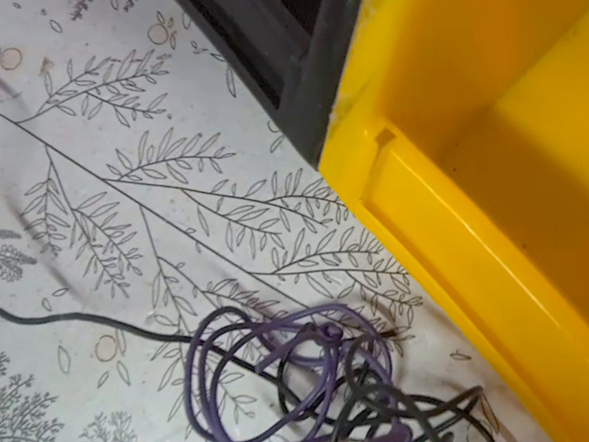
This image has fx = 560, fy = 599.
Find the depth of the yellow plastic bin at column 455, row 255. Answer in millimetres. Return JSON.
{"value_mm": 122}
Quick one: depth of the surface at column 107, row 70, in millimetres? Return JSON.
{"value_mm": 222}
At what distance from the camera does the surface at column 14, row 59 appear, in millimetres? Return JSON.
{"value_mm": 238}
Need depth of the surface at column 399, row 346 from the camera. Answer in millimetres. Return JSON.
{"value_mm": 162}
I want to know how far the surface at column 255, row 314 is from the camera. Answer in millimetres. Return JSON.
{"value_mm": 181}
